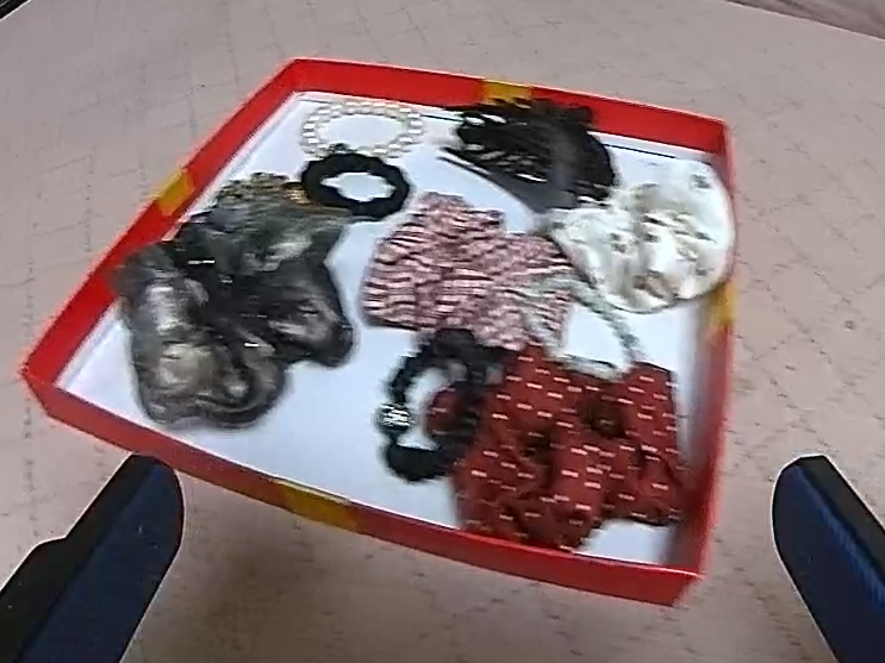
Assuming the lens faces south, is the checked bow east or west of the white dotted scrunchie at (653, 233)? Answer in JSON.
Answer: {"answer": "east"}
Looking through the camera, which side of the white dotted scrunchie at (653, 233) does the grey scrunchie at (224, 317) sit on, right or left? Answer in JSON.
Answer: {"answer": "left"}
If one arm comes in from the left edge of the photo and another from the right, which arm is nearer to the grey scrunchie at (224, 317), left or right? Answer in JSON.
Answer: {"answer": "left"}
